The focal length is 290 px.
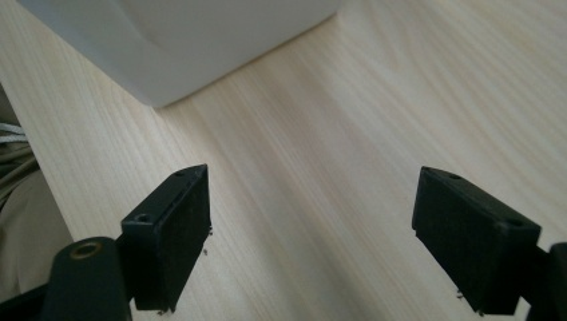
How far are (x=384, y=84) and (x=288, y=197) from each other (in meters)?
0.10

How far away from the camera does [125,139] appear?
0.643ft

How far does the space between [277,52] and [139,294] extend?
7.22 inches

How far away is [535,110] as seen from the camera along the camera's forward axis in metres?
0.20

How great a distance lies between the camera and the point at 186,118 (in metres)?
0.20

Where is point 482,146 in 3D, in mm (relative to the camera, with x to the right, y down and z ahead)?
(133, -9, 194)

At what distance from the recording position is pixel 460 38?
0.702 ft

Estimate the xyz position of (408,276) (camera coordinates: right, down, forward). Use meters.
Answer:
(0.076, 0.070, 0.174)

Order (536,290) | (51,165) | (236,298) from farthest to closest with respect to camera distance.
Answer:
(51,165) > (236,298) > (536,290)

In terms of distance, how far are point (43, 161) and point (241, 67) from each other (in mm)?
148

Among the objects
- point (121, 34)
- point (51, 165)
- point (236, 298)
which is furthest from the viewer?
point (51, 165)

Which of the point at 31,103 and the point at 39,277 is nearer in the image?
the point at 31,103

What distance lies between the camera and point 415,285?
0.568 feet

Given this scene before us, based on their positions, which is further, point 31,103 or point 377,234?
point 31,103

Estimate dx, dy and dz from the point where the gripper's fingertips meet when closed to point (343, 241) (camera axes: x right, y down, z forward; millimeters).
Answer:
(28, 44, 67)

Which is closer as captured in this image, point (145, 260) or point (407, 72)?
point (145, 260)

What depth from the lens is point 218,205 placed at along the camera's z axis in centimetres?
18.5

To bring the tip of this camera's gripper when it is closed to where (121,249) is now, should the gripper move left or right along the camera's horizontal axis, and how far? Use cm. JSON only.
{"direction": "left", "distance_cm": 4.5}

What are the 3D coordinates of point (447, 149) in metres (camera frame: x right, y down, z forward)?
(0.110, -0.007, 0.194)

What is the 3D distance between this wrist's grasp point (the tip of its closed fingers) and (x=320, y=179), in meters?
0.08

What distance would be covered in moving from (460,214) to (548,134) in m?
0.18

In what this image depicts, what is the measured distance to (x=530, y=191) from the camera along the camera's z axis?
0.611ft

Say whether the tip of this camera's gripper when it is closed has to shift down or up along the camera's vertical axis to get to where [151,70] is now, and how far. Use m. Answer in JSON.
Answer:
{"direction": "up", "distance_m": 0.055}

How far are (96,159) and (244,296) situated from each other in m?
0.13

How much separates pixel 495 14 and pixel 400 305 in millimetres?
222

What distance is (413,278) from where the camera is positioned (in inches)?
6.85

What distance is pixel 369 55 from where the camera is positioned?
21.1 cm
